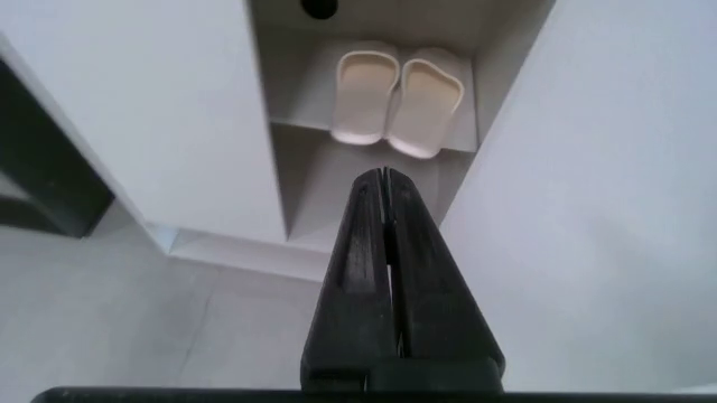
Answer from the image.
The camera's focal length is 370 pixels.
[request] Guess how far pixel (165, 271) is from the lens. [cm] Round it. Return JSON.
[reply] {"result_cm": 74}
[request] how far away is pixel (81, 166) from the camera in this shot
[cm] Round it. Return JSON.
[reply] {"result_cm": 74}
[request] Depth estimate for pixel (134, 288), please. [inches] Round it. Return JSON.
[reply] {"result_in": 28}
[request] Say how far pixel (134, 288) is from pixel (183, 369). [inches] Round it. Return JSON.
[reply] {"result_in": 8}
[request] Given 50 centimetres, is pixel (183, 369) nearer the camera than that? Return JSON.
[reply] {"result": false}
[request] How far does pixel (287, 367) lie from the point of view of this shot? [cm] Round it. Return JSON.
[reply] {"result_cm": 65}
